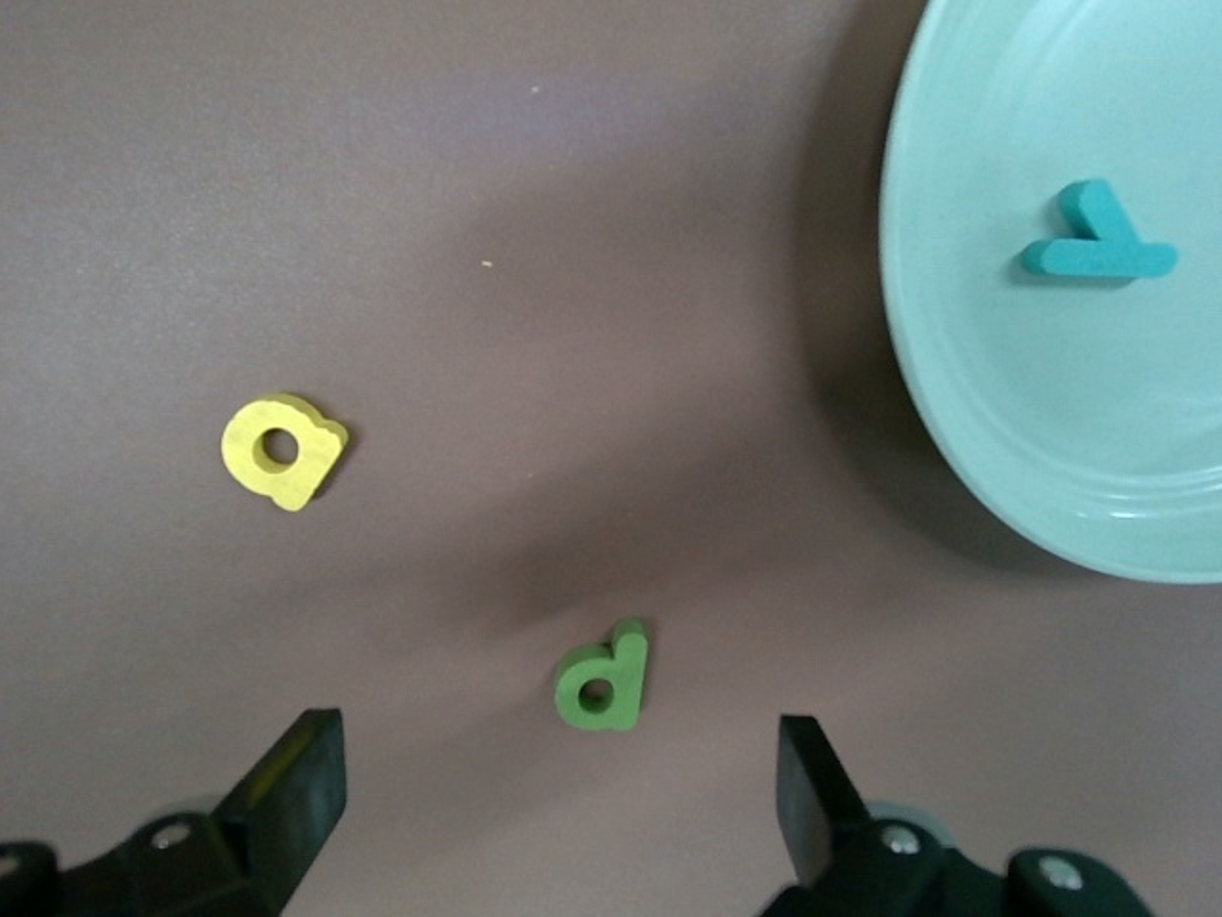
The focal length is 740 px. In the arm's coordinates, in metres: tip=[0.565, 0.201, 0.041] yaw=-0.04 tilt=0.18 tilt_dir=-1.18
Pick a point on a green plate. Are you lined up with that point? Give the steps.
Green plate: at (995, 440)
Where the gripper would land: (563, 629)
Offset right in the picture ≈ 0.111 m
Offset up in the picture ≈ 0.055 m
Picture right, in the arm's axes = (cos(yaw), sin(yaw)) = (cos(-0.04), sin(-0.04)) = (0.999, -0.040)
Picture up, in the arm's axes = (-sin(yaw), cos(yaw)) = (0.040, 0.999)
Move = offset right × picture right + offset up × picture up = 0.111 × (0.999, -0.040) + 0.055 × (0.040, 0.999) = (0.113, 0.051) m
Goal = tip + move = (0.565, 0.201) + (0.113, 0.051) = (0.678, 0.252) m
Length of the move = √(0.113² + 0.051²) = 0.124 m
Lined up (within 0.02 m)? 0.124 ≥ 0.02, so no
